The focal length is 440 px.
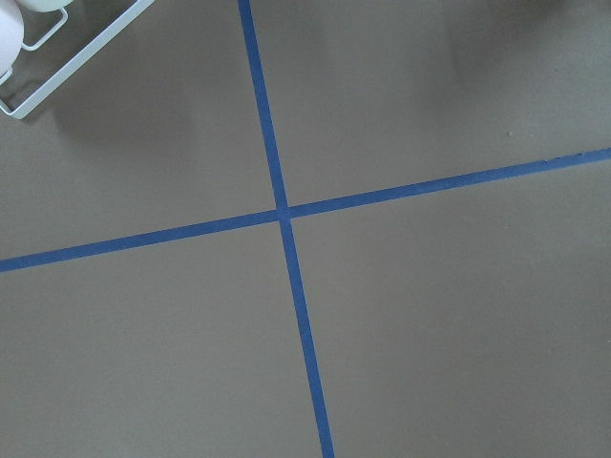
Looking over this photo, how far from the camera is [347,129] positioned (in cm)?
38.3

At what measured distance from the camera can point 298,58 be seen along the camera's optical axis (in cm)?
38.3

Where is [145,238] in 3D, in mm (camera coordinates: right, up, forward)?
(-137, -5, 379)

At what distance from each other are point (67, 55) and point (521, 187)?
16.01 inches

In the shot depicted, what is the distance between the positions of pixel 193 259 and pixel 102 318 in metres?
0.092

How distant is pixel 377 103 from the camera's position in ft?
1.261

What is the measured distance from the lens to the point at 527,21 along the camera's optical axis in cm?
38.8

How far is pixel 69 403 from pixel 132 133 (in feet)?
0.775

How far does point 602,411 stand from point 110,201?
1.528 feet

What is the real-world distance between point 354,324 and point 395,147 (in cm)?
15.8

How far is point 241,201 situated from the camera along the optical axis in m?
0.381

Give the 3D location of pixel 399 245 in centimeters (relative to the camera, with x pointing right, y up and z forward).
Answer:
(8.1, -1.2, 38.4)

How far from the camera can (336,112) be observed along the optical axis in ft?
1.258

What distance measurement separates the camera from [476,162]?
386 mm

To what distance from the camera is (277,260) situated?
0.382 metres

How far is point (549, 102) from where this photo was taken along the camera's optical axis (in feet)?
1.273

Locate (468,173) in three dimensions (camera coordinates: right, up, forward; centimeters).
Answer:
(14.1, 5.1, 38.6)

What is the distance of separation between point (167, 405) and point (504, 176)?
1.152 feet
